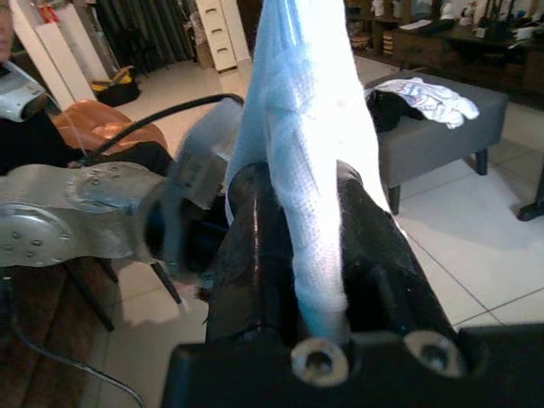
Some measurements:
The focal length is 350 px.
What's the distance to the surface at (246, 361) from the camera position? 2 inches.
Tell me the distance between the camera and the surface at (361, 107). 4 inches.
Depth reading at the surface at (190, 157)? 7 inches.
